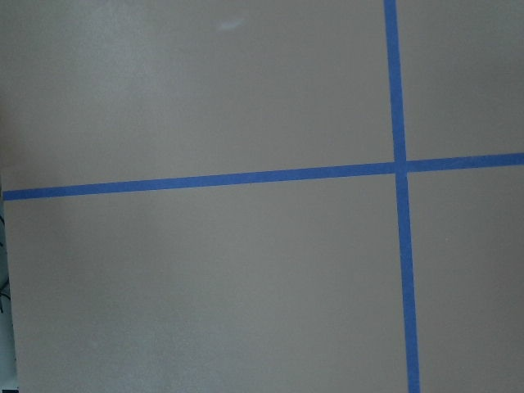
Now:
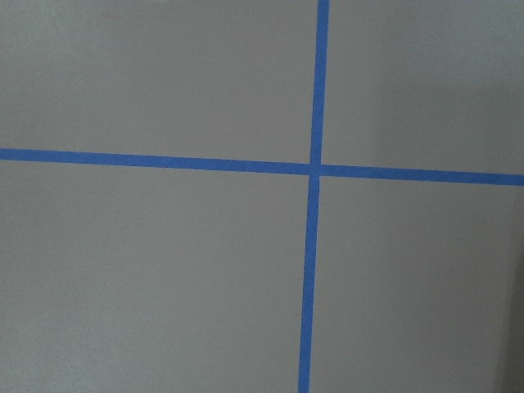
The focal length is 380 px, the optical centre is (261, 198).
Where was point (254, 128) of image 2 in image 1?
[333, 134]
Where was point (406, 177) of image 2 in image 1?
[503, 163]
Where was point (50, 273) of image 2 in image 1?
[160, 290]
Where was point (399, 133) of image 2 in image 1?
[489, 117]
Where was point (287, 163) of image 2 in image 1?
[371, 164]
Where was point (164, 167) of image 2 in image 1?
[251, 183]
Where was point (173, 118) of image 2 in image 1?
[254, 135]
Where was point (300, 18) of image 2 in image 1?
[368, 18]
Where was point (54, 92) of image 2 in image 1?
[147, 127]
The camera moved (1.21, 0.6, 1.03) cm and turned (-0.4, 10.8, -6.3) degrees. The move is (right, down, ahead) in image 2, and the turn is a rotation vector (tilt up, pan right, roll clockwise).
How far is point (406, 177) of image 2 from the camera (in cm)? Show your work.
In image 1: (503, 163)
Lens distortion: small
Corrected for the turn = (503, 163) rotated by (0.4, -10.8, 6.3) degrees = (415, 184)
Disparity in x = 415 - 406 = 9 px, too small to triangulate
Depth by eye ~ 34.0 cm
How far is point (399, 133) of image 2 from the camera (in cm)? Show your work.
In image 1: (489, 117)
Lens distortion: small
Corrected for the turn = (489, 117) rotated by (0.4, -10.8, 6.3) degrees = (408, 141)
Disparity in x = 408 - 399 = 9 px, too small to triangulate
Depth by eye ~ 33.8 cm
